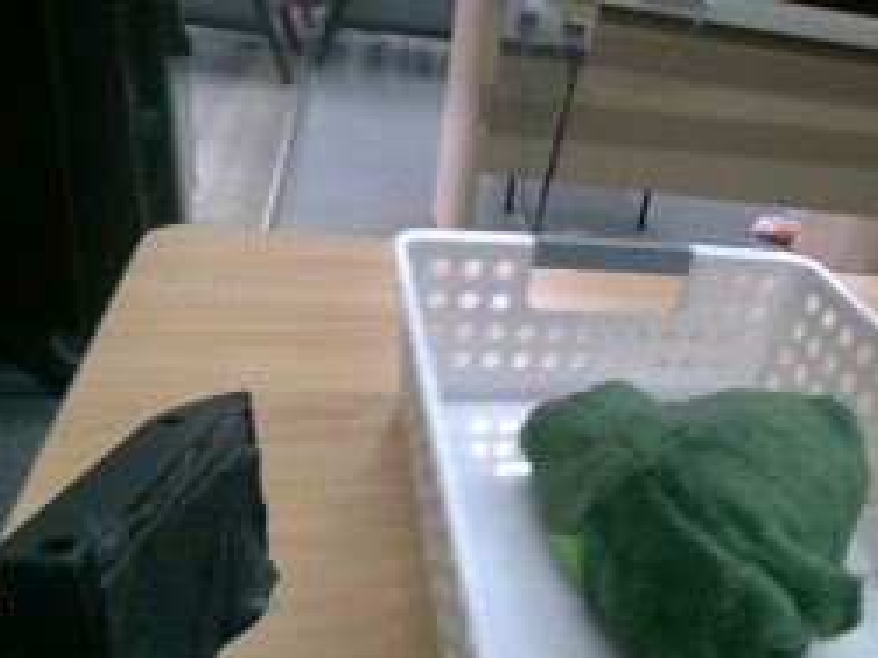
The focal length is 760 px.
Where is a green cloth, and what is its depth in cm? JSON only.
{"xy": [701, 495], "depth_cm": 23.7}
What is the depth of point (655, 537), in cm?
23.5
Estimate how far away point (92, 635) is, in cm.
6.3
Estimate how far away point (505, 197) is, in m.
2.173
